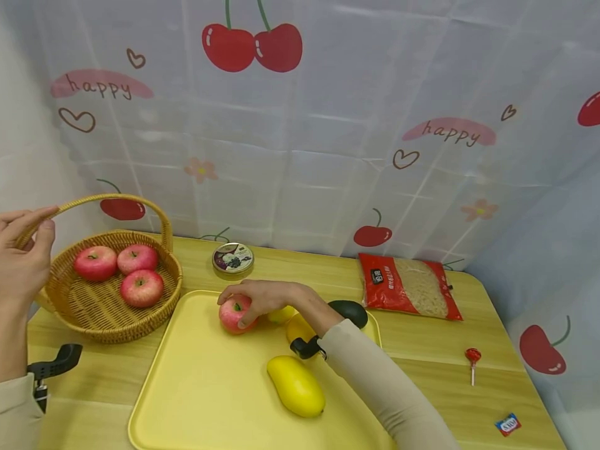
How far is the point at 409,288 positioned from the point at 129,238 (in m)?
0.659

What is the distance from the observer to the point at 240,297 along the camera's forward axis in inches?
22.92

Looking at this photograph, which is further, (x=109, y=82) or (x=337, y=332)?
(x=109, y=82)

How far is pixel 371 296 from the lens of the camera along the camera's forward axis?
679 mm

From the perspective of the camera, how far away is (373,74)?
46.1cm

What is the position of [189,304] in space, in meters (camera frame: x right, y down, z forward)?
(-0.235, 0.188, 0.628)

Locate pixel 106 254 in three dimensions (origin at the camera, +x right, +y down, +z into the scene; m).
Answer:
(-0.404, 0.069, 0.608)

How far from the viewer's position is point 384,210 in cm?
69.7

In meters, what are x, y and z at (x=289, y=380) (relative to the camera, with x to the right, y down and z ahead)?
(-0.017, 0.290, 0.501)

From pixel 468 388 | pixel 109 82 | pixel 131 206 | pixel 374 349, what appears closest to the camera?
pixel 374 349

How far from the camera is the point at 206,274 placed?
2.338ft

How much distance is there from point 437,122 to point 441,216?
0.842 feet

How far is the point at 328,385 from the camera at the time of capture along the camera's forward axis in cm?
54.8

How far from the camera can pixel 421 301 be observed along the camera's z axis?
686 mm

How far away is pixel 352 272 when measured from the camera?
2.466 ft

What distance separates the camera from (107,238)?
2.141ft

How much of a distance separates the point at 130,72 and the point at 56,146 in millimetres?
234

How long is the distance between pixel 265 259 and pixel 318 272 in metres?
0.140

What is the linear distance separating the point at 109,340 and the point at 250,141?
472 millimetres

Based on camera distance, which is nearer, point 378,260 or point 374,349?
point 374,349

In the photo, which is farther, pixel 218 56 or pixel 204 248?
pixel 204 248

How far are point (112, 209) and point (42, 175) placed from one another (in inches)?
5.73

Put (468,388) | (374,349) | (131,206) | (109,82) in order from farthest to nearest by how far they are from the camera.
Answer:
(131,206), (468,388), (109,82), (374,349)
